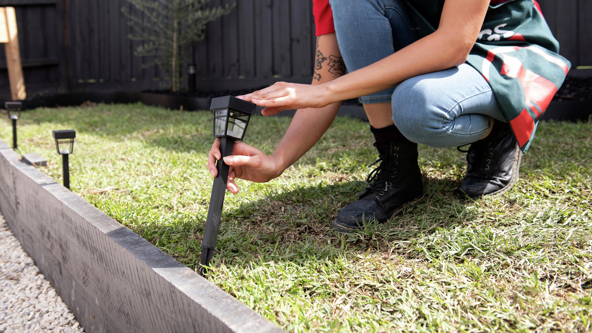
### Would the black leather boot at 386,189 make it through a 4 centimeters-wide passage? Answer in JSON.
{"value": false}

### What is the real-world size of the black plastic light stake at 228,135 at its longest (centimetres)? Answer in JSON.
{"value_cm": 31.6}

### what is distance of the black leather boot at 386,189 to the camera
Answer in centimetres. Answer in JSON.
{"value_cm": 114.5}

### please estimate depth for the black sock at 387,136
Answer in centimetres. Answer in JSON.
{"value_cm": 115.3}

